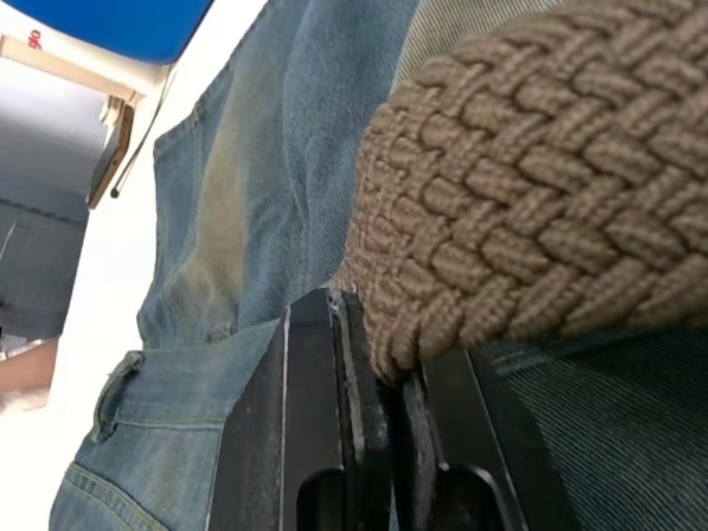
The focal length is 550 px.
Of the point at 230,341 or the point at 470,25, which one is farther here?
the point at 230,341

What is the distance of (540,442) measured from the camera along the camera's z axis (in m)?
0.062

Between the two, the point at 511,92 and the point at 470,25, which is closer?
the point at 511,92

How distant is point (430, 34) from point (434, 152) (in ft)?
0.316

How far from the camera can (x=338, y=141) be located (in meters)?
0.175

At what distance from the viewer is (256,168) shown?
24.4cm

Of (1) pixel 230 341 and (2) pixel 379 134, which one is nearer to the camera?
(2) pixel 379 134

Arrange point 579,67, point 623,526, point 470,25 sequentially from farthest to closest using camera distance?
1. point 470,25
2. point 623,526
3. point 579,67

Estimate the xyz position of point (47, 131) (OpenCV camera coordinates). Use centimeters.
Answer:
(-51.8, -22.8, 89.6)

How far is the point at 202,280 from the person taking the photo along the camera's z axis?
262 mm

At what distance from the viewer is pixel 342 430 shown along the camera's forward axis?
6.1cm

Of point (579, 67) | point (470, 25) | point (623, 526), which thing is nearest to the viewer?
point (579, 67)

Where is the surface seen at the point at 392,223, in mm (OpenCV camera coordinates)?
(5, -5, 70)

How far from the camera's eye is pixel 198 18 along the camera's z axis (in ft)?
1.584

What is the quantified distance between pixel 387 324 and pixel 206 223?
21.7 cm

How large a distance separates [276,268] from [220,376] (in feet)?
0.170

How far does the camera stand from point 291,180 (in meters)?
0.197

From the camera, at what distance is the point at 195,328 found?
0.261 m

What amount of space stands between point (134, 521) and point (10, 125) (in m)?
0.889

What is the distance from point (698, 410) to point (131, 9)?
51.6 cm

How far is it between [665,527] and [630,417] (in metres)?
0.017

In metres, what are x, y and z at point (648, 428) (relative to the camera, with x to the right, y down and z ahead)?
(0.047, 0.026, 0.087)

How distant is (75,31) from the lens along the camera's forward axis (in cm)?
47.9
